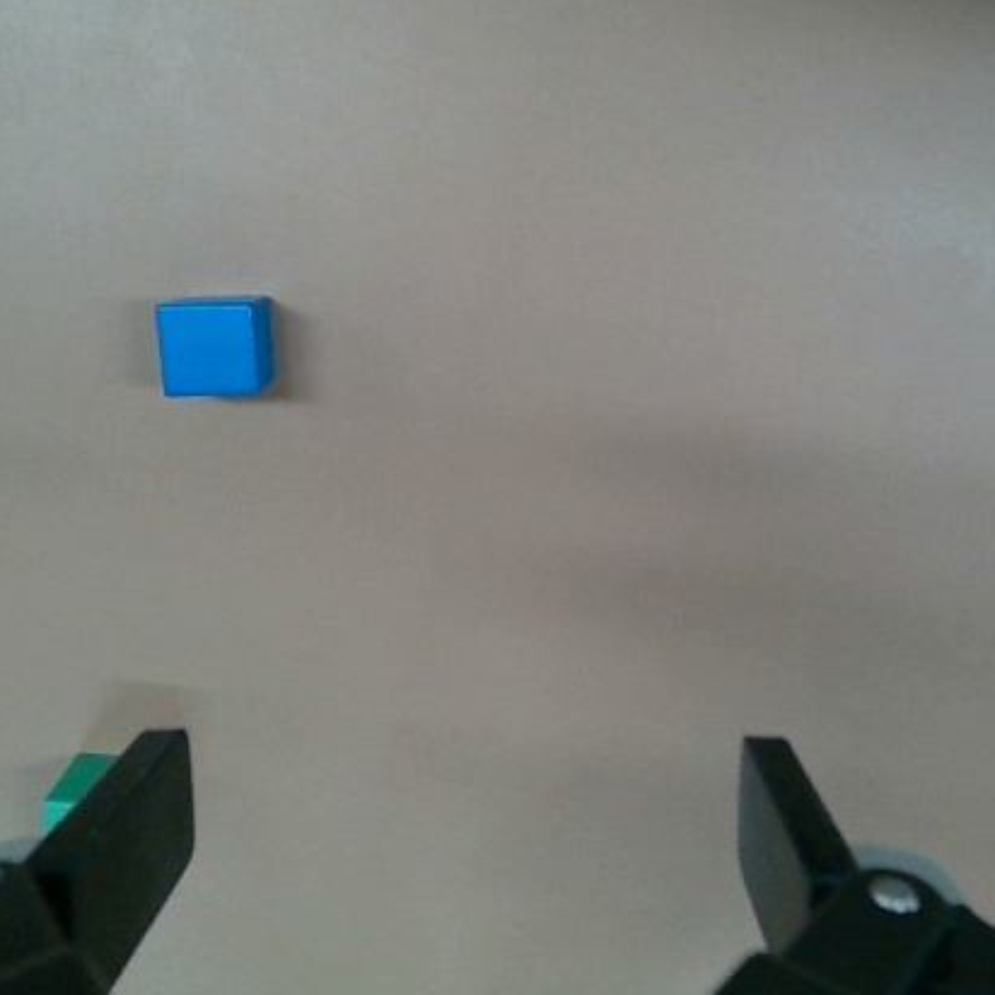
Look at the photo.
In reality, the blue block seen at [218, 341] is 0.058 meters wide.
